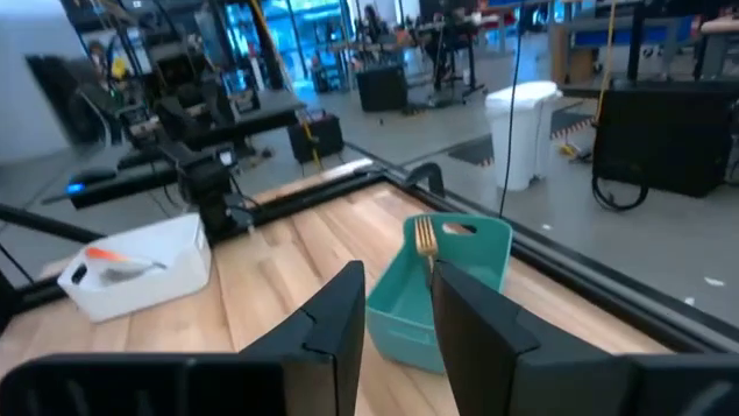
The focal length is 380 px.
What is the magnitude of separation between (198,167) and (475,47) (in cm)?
566.2

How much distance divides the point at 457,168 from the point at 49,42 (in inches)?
201.90

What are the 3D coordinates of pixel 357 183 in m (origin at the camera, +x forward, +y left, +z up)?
(0.841, 0.026, 0.054)

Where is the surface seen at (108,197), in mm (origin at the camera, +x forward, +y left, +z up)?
(1055, 741, 30)

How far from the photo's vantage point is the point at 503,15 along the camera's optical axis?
5.138 meters

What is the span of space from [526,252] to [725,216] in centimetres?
206.0

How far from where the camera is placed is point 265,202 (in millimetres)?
817

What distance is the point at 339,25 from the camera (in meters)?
5.088

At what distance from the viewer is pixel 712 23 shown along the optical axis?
6.363 ft

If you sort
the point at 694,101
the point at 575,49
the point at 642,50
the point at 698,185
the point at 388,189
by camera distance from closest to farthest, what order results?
1. the point at 388,189
2. the point at 694,101
3. the point at 698,185
4. the point at 642,50
5. the point at 575,49

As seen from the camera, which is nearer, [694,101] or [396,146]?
[694,101]

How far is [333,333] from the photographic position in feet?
0.210

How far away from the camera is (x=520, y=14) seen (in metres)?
4.893

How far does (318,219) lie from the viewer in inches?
29.37

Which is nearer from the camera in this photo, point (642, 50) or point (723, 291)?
point (723, 291)

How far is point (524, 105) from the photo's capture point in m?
2.215

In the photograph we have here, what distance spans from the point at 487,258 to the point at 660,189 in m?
2.191

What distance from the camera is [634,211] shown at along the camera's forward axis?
2027mm

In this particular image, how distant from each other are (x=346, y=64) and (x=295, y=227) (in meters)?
4.972

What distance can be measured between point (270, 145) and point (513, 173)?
2.774 metres

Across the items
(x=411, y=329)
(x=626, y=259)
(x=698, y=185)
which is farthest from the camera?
(x=698, y=185)

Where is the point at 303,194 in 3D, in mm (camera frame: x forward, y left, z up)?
(839, 148, 31)
